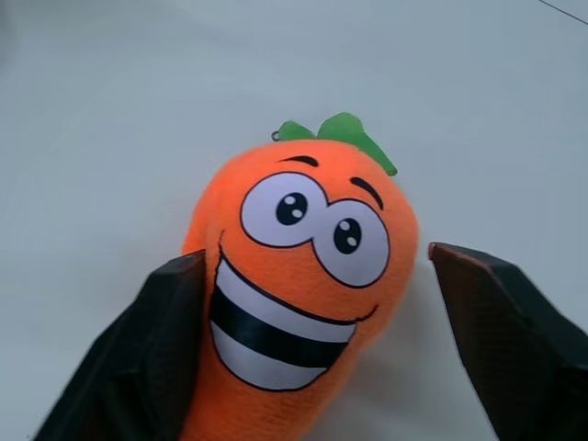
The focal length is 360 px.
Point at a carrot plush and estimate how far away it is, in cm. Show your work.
Position in the image: (305, 229)
Edges: (205, 276), (407, 279)
Size in pixels = √((407 - 205)² + (279 - 276)²) = 202 px
Real size ≈ 5.1 cm
Depth = focal length · real size / size in pixels = 360 · 5.1 / 202 = 9.1 cm
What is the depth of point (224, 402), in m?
0.080
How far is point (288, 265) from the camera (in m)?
0.082
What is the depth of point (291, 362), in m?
0.080
